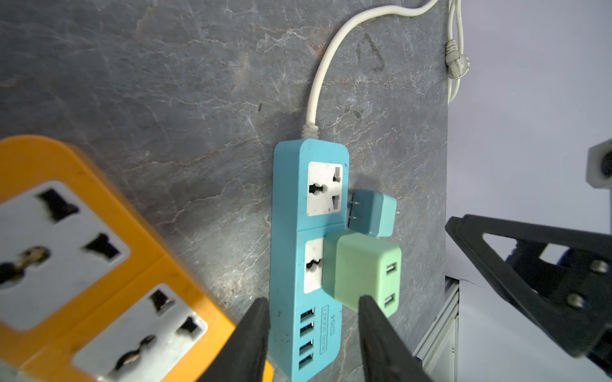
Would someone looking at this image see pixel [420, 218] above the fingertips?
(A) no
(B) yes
(B)
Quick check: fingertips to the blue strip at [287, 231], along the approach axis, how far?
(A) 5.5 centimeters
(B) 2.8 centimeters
(A)
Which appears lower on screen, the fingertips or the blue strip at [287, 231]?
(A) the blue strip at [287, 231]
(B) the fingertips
(B)
